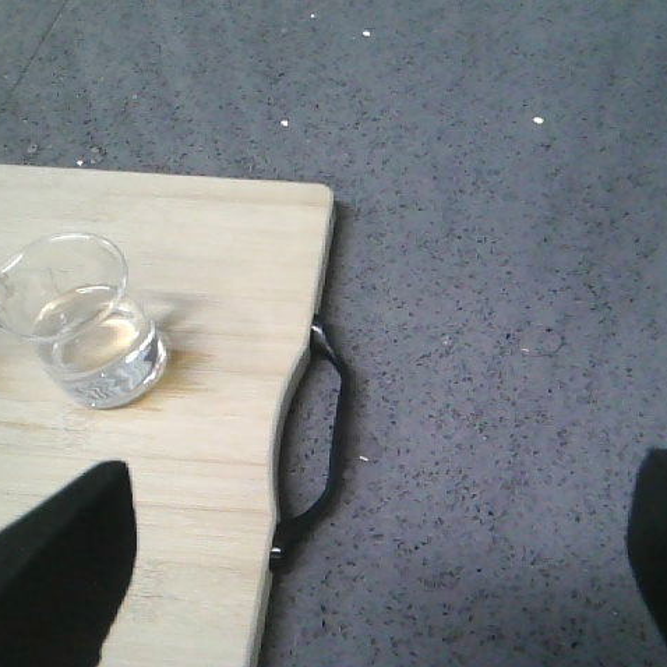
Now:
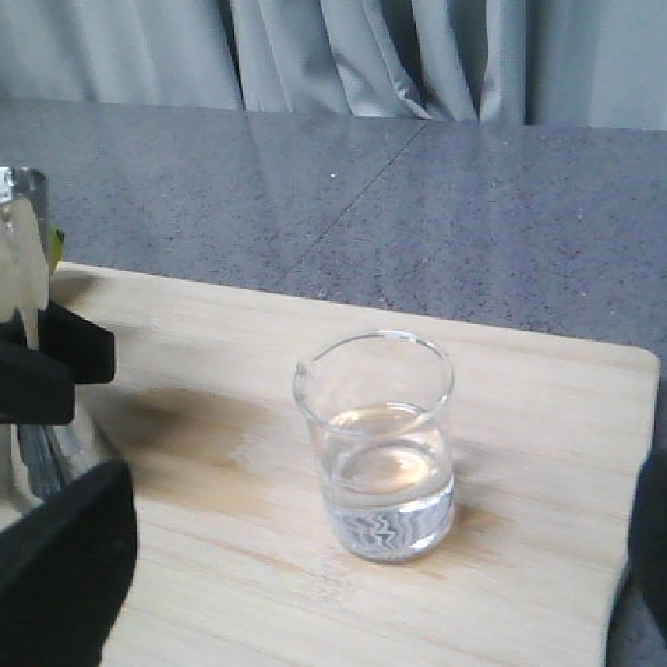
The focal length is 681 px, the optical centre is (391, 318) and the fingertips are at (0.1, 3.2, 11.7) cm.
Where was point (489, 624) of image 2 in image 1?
[194, 436]
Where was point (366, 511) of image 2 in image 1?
[83, 382]
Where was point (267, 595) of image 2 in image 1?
[19, 452]
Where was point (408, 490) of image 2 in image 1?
[119, 355]
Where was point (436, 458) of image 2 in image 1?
[138, 322]
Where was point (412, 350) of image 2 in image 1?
[89, 246]
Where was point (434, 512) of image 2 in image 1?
[146, 364]
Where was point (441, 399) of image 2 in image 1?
[123, 280]
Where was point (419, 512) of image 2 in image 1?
[133, 367]
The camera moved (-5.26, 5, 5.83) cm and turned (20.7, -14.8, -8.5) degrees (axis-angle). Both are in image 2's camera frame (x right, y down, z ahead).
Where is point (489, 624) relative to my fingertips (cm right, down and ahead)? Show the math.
Same point in image 1: (194, 436)
Lens distortion: small
Corrected for the turn = (194, 436) rotated by (-20.7, 14.8, 8.5) degrees = (327, 685)
Parallax in x = 327 - 489 = -162 px
Pixels from centre = 327 - 391 = -64 px
Depth = (focal length * move right - pixels from centre * move ahead) / parallax = (681 * (-5.26) - (-64) * 5.83) / (-162) = (-3582.06 - (-373.12)) / (-162) = -3208.94 / (-162) = 19.8 cm
Right of the camera = (x - centre x) * depth / focal length = (489 - 391) * 19.8 / 681 = 2.8 cm
Down from the camera = (y - centre y) * depth / focal length = (624 - 318) * 19.8 / 681 = 8.9 cm
From the fingertips = (right, down, depth) - fingertips = (2.8, 8.9, 19.8) - (0.1, 3.2, 11.7) = (2.7, 5.7, 8.1) cm
Between the fingers? no
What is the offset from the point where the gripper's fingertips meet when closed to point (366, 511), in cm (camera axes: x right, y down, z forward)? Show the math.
Same point in image 1: (83, 382)
Lens distortion: small
Corrected for the turn = (83, 382) rotated by (-20.7, 14.8, 8.5) degrees = (235, 598)
Parallax in x = 235 - 366 = -131 px
Pixels from centre = 235 - 391 = -156 px
Depth = (focal length * move right - pixels from centre * move ahead) / parallax = (681 * (-5.26) - (-156) * 5.83) / (-131) = (-3582.06 - (-909.48)) / (-131) = -2672.58 / (-131) = 20.4 cm
Right of the camera = (x - centre x) * depth / focal length = (366 - 391) * 20.4 / 681 = -0.7 cm
Down from the camera = (y - centre y) * depth / focal length = (511 - 318) * 20.4 / 681 = 5.8 cm
From the fingertips = (right, down, depth) - fingertips = (-0.7, 5.8, 20.4) - (0.1, 3.2, 11.7) = (-0.8, 2.6, 8.7) cm
Between the fingers? no
